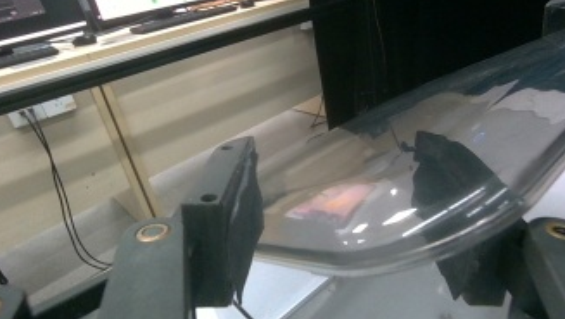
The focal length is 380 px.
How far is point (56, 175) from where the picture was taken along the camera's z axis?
1206mm

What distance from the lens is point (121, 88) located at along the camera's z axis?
4.238 ft

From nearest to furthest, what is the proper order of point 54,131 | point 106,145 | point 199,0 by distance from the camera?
point 54,131 < point 106,145 < point 199,0

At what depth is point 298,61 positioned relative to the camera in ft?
5.58

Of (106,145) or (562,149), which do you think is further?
(106,145)

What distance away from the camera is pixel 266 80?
163.5 cm

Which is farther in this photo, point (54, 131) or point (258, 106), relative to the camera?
point (258, 106)

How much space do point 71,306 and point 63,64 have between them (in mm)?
1241

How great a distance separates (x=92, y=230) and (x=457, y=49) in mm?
1581

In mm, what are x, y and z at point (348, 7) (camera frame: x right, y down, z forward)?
(238, -552, 1326)

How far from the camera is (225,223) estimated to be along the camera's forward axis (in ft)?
0.25

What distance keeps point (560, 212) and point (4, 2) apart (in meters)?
1.65

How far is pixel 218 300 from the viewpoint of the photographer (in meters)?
0.08

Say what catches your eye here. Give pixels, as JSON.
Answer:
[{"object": "lid", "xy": [467, 135]}]

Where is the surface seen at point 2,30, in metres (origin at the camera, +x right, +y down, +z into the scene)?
(-0.969, -0.451, 1.317)

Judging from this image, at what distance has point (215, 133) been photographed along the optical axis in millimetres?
1566

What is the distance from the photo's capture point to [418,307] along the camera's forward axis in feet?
0.81

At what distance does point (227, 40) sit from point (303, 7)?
1.082 ft
